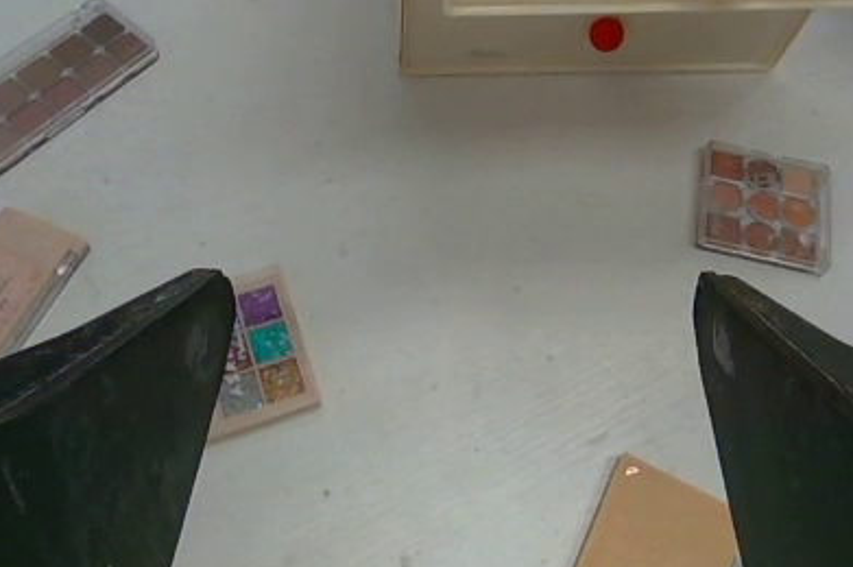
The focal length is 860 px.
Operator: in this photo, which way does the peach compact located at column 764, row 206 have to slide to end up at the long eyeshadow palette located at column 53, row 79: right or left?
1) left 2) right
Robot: 1) left
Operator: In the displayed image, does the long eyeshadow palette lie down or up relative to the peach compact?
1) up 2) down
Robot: 1) up
